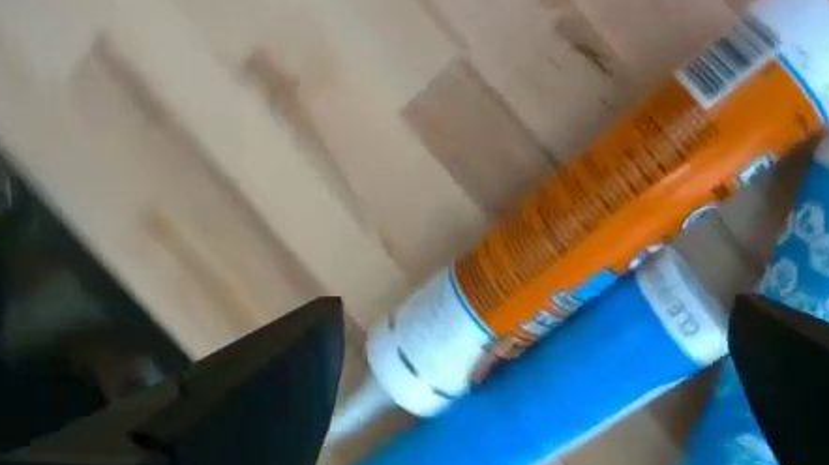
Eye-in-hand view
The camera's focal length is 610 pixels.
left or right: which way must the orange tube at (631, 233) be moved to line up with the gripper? Left
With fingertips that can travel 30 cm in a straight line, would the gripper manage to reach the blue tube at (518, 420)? Yes
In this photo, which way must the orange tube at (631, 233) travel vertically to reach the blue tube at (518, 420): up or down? Down
